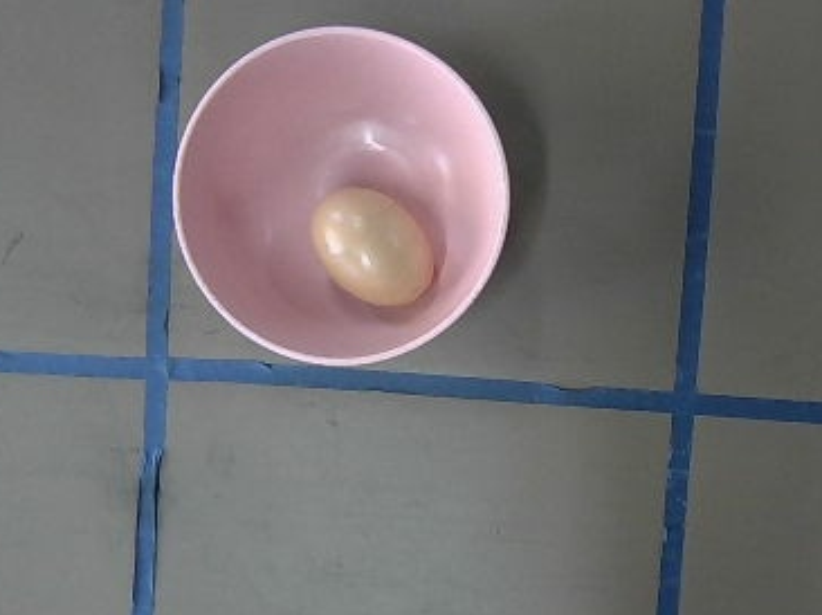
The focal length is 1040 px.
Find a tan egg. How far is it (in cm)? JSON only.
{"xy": [373, 250], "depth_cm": 42.9}
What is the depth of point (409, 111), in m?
0.44
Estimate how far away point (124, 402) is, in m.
0.48
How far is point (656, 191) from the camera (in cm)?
46.2
